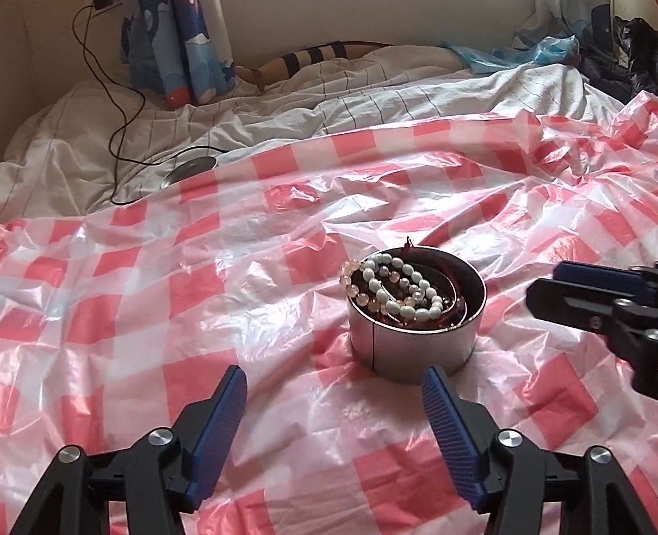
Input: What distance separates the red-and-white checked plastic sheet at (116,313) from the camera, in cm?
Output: Approx. 26.8 centimeters.
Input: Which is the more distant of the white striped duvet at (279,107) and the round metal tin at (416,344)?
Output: The white striped duvet.
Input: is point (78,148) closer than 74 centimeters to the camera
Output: Yes.
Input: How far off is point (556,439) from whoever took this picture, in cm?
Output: Approx. 15.5 centimeters.
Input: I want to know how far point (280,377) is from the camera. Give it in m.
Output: Approx. 0.221 meters.
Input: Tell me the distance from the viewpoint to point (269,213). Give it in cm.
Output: Approx. 35.9 centimeters.
